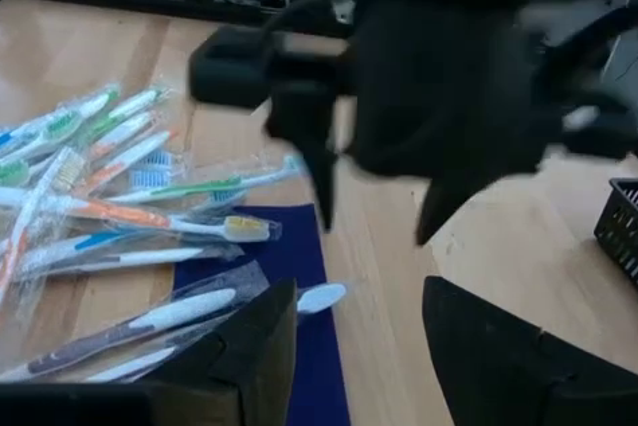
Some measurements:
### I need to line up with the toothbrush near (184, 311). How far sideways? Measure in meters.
0.085 m left.

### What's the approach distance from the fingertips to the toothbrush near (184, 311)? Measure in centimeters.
11.7 cm.

